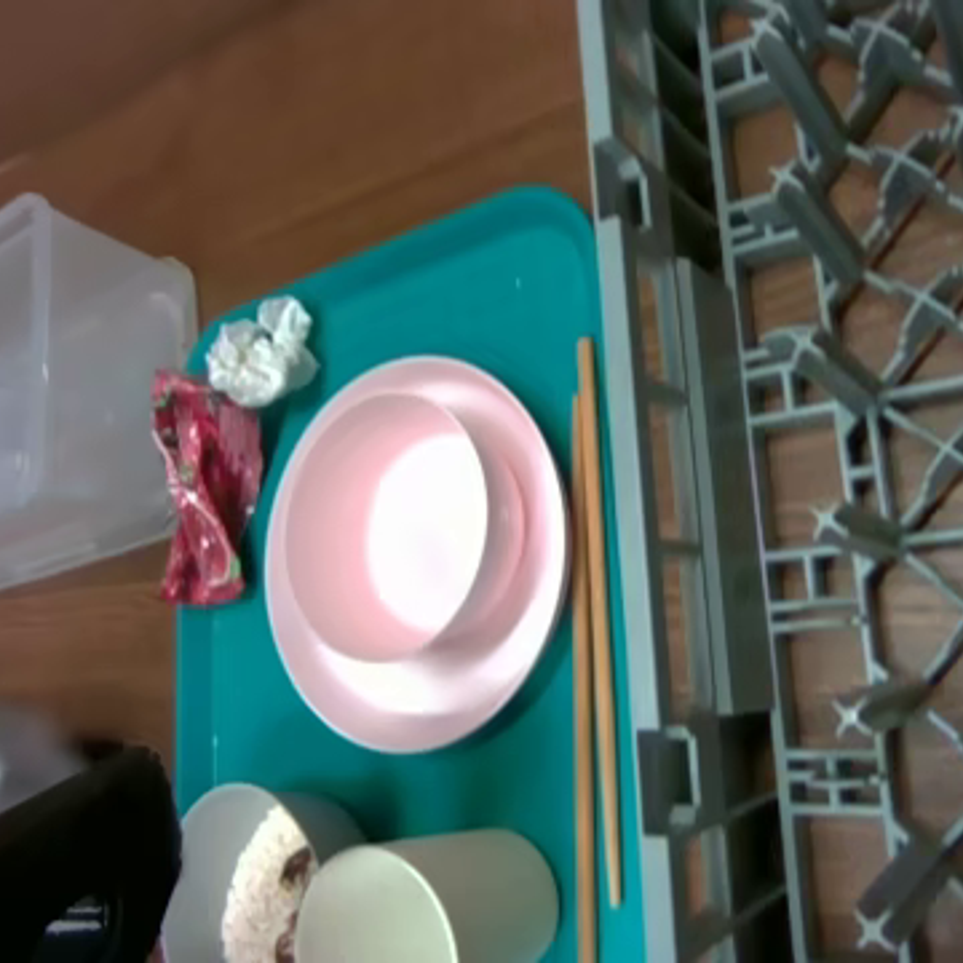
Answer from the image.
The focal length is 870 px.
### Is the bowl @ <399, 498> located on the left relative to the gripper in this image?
yes

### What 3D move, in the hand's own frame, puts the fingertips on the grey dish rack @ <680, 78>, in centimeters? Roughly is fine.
right 4 centimeters, up 7 centimeters and forward 31 centimeters

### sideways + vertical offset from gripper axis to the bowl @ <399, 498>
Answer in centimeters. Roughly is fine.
left 10 centimeters and down 12 centimeters

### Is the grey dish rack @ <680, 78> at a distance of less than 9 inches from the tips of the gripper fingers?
no

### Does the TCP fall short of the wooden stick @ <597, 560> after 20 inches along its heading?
no

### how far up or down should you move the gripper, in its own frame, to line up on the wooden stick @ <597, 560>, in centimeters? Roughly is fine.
down 11 centimeters

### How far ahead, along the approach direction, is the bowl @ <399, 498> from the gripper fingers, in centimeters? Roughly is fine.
32 centimeters

